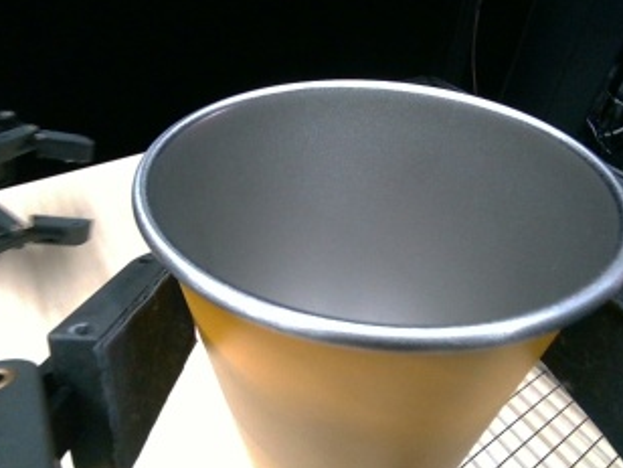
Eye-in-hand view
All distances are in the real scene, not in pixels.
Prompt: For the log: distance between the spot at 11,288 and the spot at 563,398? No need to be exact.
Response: 44 cm

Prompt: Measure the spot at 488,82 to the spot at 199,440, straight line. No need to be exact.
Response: 161 cm

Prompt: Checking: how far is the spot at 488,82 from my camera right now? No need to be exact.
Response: 156 cm

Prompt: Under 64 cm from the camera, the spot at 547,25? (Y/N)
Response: N

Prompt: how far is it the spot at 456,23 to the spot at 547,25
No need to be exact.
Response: 28 cm

